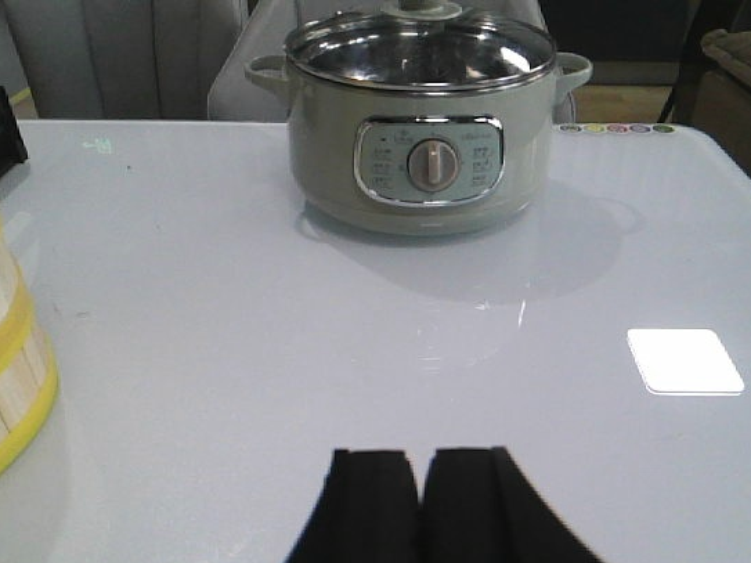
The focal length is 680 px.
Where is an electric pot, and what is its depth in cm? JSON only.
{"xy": [422, 103], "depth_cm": 51.5}
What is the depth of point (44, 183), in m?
0.69
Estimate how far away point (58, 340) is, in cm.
48.9
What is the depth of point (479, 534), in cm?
9.5
